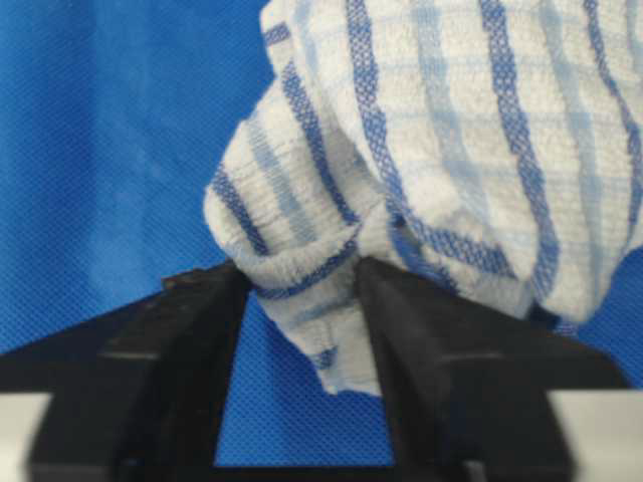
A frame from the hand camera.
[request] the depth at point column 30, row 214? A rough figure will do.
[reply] Roughly 0.17 m
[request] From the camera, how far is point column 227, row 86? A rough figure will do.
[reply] Roughly 0.18 m
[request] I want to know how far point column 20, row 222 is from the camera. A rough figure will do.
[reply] Roughly 0.17 m
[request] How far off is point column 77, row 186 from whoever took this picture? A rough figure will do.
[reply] Roughly 0.18 m
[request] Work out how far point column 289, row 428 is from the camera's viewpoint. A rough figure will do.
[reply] Roughly 0.17 m
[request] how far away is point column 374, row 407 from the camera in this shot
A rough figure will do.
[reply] Roughly 0.16 m
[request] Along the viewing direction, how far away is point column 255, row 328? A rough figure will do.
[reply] Roughly 0.17 m
